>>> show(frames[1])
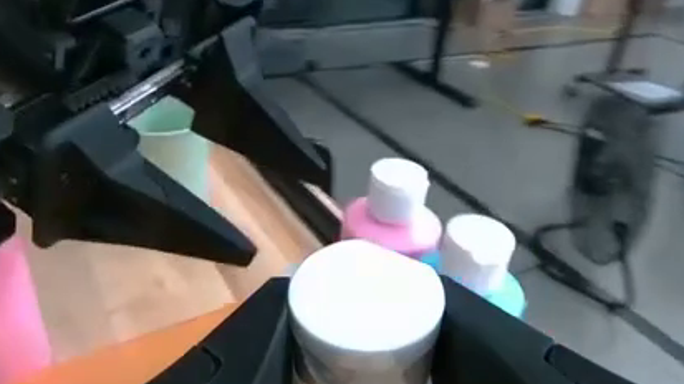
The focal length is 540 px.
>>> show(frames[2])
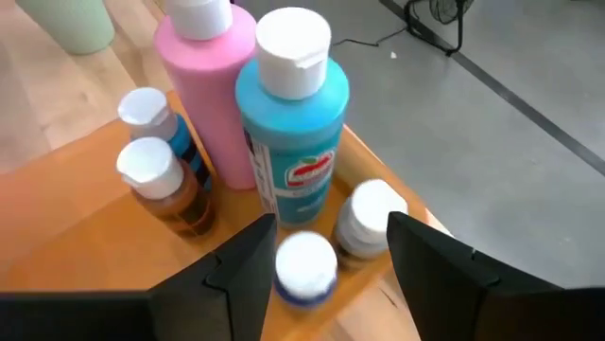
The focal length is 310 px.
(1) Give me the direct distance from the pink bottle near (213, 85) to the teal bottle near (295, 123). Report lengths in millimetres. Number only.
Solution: 49
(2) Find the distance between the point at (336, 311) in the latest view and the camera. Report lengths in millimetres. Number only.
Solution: 160
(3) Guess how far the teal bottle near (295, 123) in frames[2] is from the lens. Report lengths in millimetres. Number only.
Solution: 123
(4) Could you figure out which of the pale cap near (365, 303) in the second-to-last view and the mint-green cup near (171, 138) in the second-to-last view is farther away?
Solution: mint-green cup
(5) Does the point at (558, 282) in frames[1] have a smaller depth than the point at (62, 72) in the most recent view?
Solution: no
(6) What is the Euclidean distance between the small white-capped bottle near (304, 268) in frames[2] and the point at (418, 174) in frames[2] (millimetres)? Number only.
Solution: 1208
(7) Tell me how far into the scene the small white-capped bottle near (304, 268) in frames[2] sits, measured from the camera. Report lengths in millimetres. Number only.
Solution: 131
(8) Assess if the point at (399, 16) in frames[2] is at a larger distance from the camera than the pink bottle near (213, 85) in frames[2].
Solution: yes
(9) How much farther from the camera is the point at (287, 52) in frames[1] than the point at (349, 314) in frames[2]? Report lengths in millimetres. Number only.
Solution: 3325
